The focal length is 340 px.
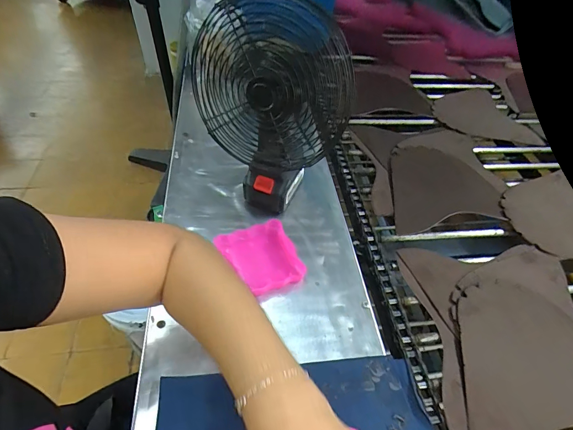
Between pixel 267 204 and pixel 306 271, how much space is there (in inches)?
5.36

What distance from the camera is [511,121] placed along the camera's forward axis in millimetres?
863

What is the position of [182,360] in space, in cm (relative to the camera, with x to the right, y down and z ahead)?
(-12.5, 17.4, 41.1)

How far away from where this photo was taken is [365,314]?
46.6 centimetres

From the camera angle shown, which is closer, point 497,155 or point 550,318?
point 550,318

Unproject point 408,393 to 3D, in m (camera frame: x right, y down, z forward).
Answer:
(0.141, 0.207, 0.399)

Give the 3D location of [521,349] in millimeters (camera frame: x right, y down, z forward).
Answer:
(315, 180, 460)

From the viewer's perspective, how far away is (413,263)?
53.8 cm

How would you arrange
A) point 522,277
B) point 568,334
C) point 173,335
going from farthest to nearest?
point 522,277, point 568,334, point 173,335

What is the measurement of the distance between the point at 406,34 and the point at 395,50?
0.189 ft

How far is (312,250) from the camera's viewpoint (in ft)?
1.731

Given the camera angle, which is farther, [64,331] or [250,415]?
[64,331]

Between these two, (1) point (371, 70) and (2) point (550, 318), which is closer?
(2) point (550, 318)

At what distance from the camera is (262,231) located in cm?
52.6

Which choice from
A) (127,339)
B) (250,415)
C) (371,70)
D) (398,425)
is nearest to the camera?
(250,415)

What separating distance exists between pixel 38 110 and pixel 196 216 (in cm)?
178.0

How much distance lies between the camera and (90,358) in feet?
3.598

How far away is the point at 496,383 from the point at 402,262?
0.634 ft

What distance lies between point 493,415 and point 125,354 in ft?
3.567

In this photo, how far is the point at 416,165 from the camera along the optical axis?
0.741m

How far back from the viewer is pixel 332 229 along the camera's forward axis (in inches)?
21.87

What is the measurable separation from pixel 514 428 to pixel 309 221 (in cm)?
36.7

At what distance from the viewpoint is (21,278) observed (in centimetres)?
20.0
